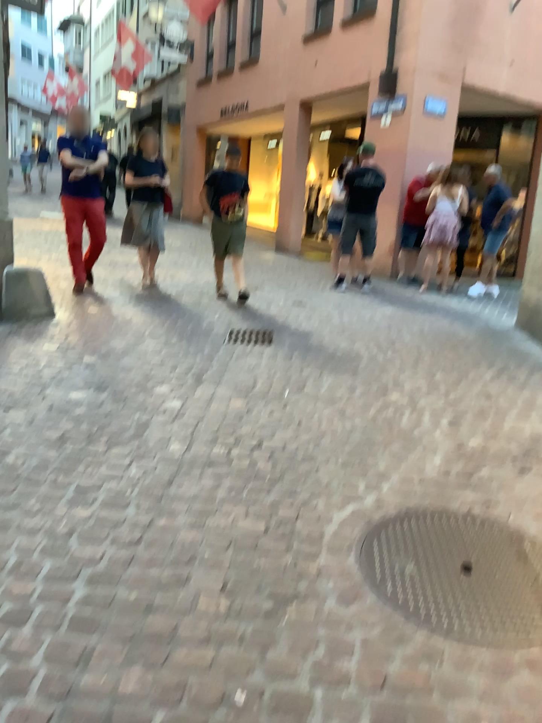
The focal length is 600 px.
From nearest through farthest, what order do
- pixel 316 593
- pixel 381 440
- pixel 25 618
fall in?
pixel 25 618, pixel 316 593, pixel 381 440

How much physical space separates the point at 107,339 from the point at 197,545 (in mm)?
2620

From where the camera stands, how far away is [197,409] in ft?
10.7

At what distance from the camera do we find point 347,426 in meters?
3.14

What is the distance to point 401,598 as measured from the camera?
5.98 feet

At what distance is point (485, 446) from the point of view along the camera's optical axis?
296cm

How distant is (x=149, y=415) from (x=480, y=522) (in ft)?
5.52

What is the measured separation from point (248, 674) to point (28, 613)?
25.9 inches

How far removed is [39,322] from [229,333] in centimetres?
148

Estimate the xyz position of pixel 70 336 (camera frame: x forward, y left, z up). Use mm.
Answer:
(4363, 1450, 127)

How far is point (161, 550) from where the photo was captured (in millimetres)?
2008

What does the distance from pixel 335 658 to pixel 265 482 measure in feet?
3.24

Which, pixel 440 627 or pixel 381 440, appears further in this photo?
pixel 381 440

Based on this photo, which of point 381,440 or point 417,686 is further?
point 381,440

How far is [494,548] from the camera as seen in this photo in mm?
2119

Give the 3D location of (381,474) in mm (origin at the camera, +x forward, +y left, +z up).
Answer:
(2627, -487, -529)

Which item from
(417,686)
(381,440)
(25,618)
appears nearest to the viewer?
(417,686)

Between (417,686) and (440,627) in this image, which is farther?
(440,627)

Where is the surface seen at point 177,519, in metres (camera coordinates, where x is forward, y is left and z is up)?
(2.19, 0.34, -0.61)

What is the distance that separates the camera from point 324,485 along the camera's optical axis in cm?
251

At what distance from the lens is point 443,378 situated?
13.2 feet

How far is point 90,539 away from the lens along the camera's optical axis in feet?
6.68

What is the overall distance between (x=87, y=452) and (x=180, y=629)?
118 centimetres
